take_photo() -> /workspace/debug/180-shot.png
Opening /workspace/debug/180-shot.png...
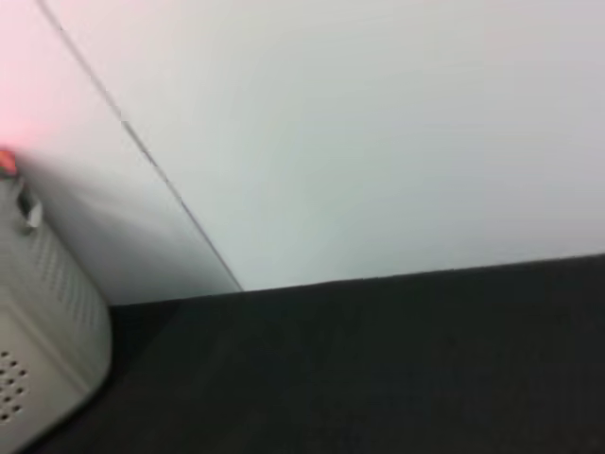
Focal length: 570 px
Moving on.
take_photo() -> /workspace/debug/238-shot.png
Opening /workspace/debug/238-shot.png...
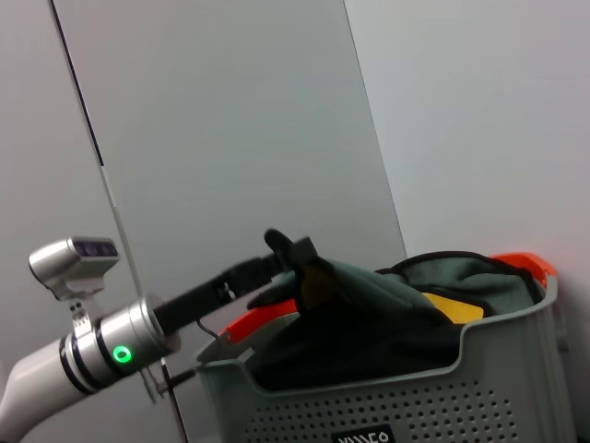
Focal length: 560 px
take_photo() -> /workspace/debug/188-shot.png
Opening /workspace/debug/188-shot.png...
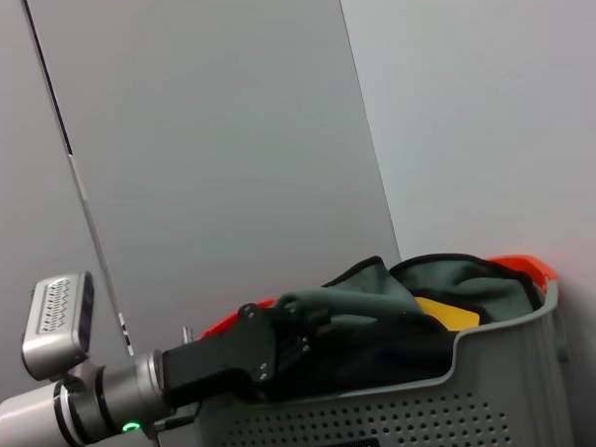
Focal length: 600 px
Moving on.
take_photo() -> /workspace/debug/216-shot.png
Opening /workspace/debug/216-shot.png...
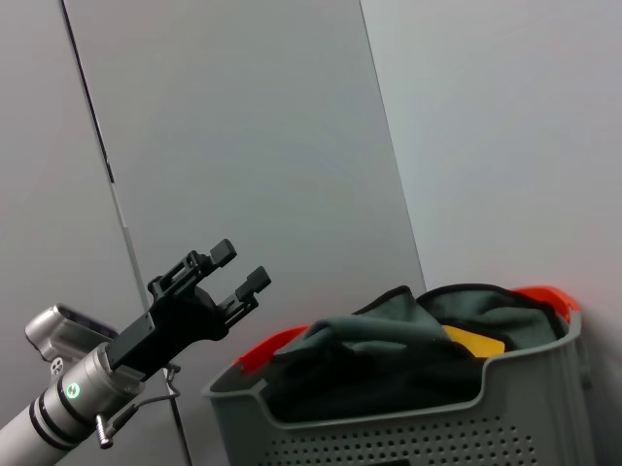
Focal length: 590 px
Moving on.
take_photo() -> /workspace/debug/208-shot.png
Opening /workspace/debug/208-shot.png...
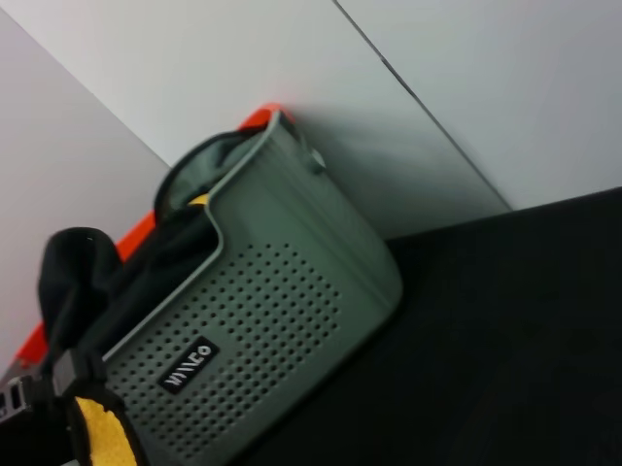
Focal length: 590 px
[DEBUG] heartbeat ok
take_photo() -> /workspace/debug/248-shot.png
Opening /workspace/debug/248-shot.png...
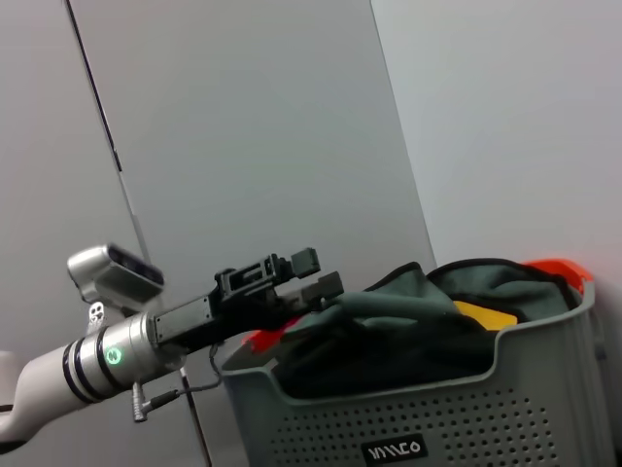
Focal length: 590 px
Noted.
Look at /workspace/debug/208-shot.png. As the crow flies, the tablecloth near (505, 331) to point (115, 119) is 57.9cm.
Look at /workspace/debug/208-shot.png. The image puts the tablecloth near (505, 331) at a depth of 41.6cm.
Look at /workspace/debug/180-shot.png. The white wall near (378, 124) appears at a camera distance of 42.2cm.
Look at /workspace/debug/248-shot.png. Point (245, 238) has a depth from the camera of 77.9cm.
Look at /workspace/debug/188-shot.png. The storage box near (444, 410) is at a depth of 47.3cm.
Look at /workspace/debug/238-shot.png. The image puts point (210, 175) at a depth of 76.2cm.
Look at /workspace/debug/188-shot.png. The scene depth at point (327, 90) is 80.5cm.
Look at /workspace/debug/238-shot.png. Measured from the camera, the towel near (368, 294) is 53.3cm away.
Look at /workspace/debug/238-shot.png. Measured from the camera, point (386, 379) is 47.7cm away.
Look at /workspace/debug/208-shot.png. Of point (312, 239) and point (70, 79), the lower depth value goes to point (312, 239).
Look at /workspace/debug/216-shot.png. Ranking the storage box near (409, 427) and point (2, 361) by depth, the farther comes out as point (2, 361).
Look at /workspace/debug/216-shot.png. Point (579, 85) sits 57.1cm from the camera.
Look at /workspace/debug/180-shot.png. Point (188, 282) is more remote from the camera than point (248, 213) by 7.9cm.
